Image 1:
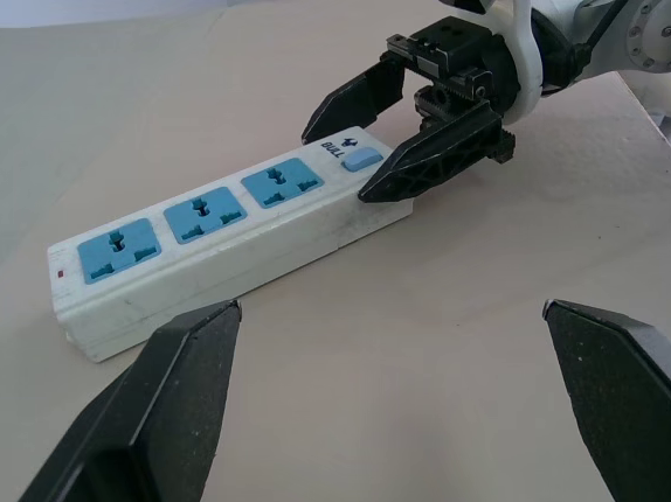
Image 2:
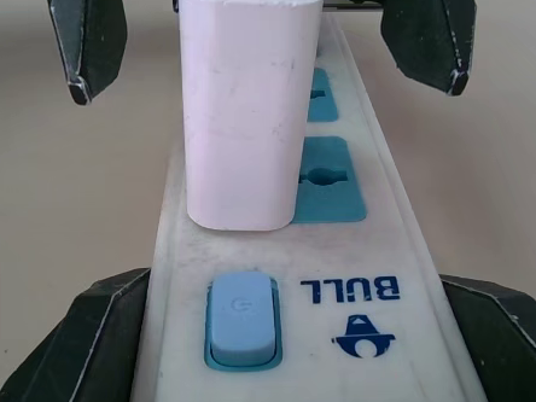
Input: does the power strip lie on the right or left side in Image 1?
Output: left
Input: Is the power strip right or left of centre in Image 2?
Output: right
